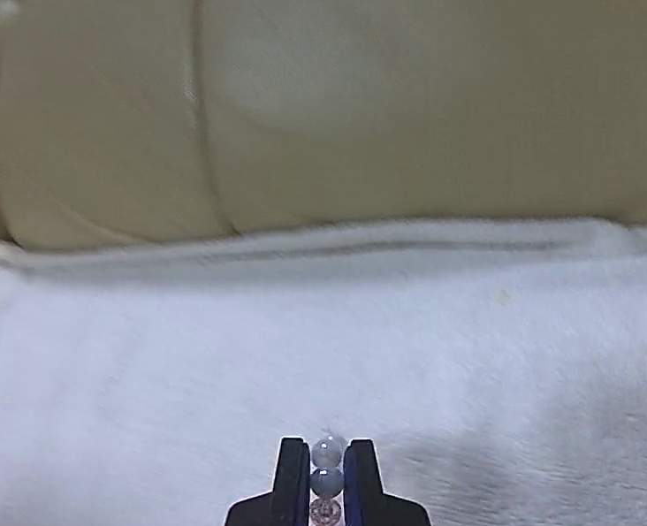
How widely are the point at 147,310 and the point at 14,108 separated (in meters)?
0.234

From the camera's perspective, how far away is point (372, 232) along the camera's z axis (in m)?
0.285

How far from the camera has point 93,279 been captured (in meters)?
0.328

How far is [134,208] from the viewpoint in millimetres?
325

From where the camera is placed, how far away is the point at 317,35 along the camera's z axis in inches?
10.64

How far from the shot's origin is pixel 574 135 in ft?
0.824

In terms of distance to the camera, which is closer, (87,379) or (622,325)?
(622,325)

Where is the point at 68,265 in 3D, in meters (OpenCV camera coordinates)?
(-0.177, -0.001, 0.348)

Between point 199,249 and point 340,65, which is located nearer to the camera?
point 340,65

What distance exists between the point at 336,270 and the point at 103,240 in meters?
0.167

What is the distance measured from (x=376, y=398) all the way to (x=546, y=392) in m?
0.066

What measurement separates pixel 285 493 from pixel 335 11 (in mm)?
246

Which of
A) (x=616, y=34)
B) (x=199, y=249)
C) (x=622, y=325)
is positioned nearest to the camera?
(x=622, y=325)

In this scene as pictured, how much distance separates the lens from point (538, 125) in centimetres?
25.4

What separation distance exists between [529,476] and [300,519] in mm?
109

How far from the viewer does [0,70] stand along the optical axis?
0.396 metres

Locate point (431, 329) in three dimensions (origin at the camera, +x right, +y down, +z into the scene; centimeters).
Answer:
(4.7, 2.8, 23.0)

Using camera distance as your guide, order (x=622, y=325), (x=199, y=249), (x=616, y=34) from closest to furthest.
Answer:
(x=622, y=325)
(x=616, y=34)
(x=199, y=249)

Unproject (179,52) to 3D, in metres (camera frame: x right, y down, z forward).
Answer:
(-0.083, -0.124, 0.294)

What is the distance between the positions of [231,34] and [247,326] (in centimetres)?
16.1

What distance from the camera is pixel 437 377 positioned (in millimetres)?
207

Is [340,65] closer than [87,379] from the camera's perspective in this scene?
No

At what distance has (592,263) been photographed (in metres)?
0.242
